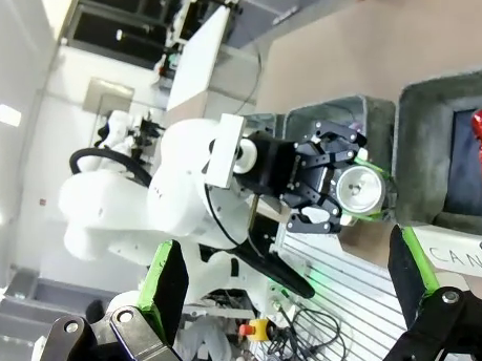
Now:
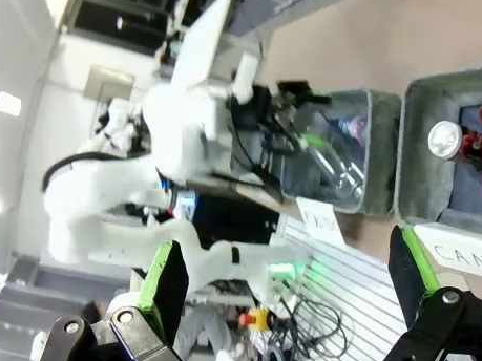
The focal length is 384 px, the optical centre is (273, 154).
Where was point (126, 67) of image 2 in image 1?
[125, 80]
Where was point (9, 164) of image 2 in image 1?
[9, 175]
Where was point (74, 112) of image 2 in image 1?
[73, 125]
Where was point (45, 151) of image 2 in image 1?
[44, 163]
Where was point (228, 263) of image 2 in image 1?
[227, 274]
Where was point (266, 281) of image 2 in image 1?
[265, 291]
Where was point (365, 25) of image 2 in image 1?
[361, 34]
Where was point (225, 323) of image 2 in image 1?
[225, 336]
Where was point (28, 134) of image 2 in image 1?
[28, 146]
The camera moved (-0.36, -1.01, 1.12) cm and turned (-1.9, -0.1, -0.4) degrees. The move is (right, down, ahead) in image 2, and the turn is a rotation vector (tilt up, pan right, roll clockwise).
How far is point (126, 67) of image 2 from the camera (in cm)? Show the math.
In image 1: (125, 80)
Lens distortion: too large to triangulate
Depth ≈ 600.4 cm
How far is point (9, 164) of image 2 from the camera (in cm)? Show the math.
In image 1: (9, 175)
Lens distortion: too large to triangulate
Depth ≈ 419.7 cm
